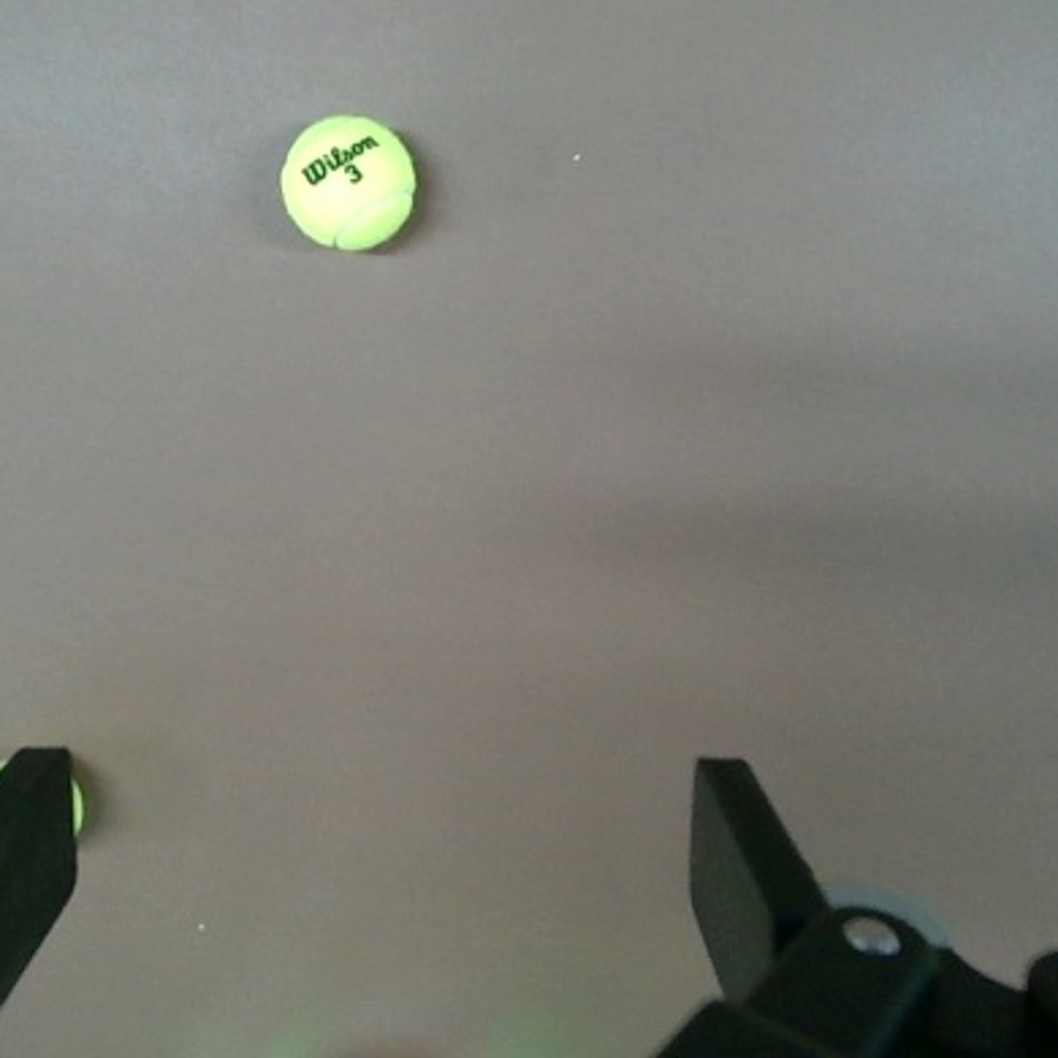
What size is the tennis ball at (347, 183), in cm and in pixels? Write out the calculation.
True span ≈ 6.5 cm
Opposite edges: (347, 118), (347, 248)
Span in pixels = 248 − 118 = 130 px
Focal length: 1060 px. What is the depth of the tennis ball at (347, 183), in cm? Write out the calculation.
Distance = focal length × true span ÷ span in pixels = 1060 × 6.5 ÷ 130 = 53.0 cm
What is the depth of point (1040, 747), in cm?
62.7
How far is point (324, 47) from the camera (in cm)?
56.6
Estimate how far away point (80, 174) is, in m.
0.58
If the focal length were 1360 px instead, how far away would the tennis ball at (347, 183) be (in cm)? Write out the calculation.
Distance = focal length × true span ÷ span in pixels = 1360 × 6.5 ÷ 130 = 68.0 cm
